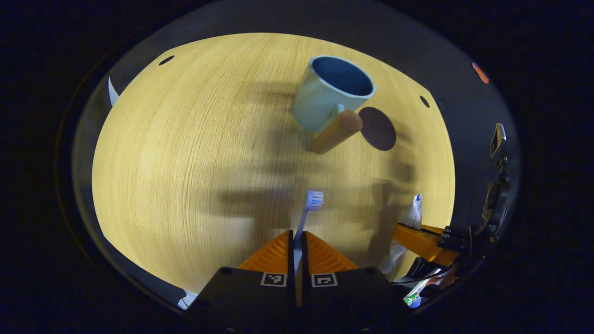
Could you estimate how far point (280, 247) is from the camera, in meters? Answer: roughly 0.105 m
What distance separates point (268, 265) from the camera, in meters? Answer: roughly 0.078 m
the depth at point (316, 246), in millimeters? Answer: roughly 104 mm
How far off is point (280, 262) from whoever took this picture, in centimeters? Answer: roughly 8.2 cm
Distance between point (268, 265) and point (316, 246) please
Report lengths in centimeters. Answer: roughly 4.3 cm
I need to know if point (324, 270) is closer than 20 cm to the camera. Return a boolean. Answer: true
